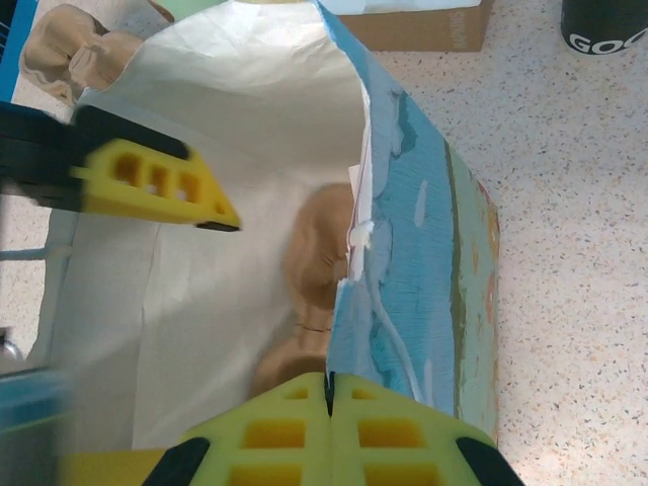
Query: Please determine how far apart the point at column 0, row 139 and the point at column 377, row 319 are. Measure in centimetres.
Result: Roughly 10.9 cm in a straight line.
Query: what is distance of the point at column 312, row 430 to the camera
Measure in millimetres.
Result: The depth is 66 mm.
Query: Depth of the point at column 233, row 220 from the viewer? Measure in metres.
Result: Its depth is about 0.161 m.
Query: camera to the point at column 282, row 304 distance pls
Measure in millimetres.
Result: Somewhere near 276 mm.
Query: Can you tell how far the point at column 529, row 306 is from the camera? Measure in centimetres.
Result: Maybe 31.8 cm.
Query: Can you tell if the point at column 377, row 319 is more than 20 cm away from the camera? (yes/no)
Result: No.
